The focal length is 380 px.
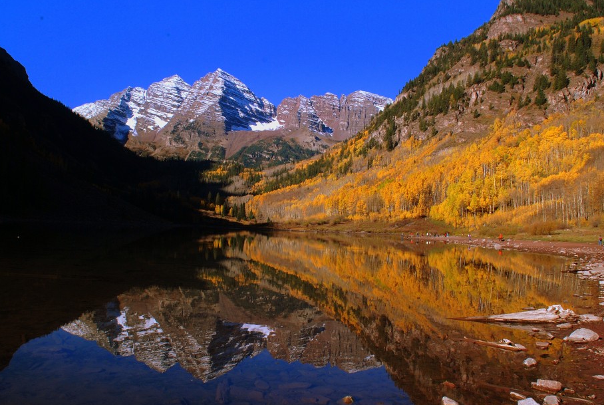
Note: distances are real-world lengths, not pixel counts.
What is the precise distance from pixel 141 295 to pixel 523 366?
47.4ft

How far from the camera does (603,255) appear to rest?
39.3 meters

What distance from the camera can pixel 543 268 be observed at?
31070mm

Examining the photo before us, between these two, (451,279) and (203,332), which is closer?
(203,332)

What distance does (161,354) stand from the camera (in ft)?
32.4

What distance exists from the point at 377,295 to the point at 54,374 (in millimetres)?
14545

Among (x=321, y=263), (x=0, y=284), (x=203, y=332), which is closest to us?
(x=203, y=332)

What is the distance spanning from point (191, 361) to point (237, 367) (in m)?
1.22

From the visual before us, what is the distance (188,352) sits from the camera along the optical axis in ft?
33.5

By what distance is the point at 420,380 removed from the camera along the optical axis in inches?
338

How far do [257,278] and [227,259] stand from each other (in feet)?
40.1

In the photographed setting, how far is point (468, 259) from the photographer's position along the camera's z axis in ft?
129

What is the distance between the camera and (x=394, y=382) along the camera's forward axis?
857 centimetres

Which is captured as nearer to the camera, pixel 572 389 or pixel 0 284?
pixel 572 389

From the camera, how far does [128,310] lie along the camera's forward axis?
1379 centimetres

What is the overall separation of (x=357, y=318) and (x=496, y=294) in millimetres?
9185

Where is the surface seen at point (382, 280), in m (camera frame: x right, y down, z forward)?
(5.15, 5.06, 24.61)

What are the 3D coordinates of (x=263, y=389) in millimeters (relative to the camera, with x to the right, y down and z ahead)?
(-840, 4085, 8165)

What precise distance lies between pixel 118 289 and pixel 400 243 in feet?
193

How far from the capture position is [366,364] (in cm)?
982

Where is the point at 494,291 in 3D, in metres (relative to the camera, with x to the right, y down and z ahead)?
(10.15, 4.74, 20.35)

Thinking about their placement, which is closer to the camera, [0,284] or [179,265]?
[0,284]

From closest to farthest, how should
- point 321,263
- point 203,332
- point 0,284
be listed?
1. point 203,332
2. point 0,284
3. point 321,263
